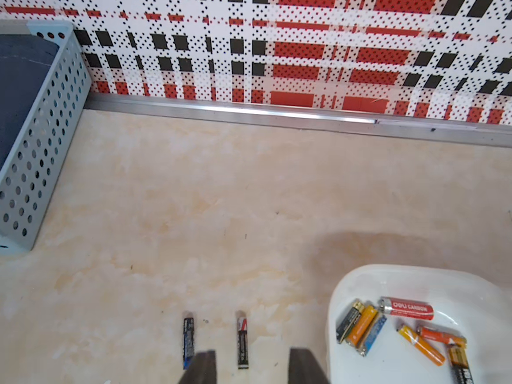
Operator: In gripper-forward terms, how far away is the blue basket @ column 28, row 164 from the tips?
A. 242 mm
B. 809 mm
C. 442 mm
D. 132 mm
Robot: A. 242 mm
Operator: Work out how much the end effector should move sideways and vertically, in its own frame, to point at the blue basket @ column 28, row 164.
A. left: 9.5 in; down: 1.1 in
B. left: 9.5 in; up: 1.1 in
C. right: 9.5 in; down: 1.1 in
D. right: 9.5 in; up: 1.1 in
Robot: A. left: 9.5 in; down: 1.1 in
